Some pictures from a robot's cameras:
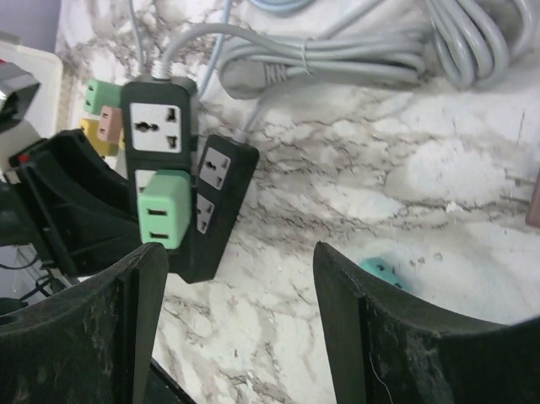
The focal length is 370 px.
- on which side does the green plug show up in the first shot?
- left
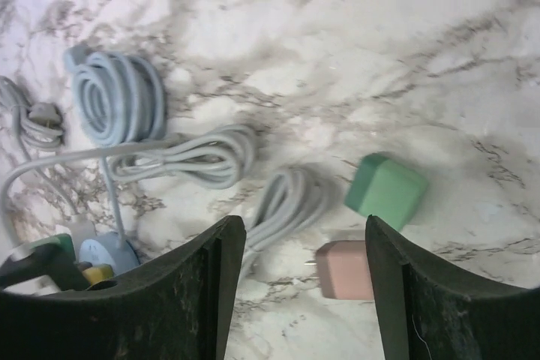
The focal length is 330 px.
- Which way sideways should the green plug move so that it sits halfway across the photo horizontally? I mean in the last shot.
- left
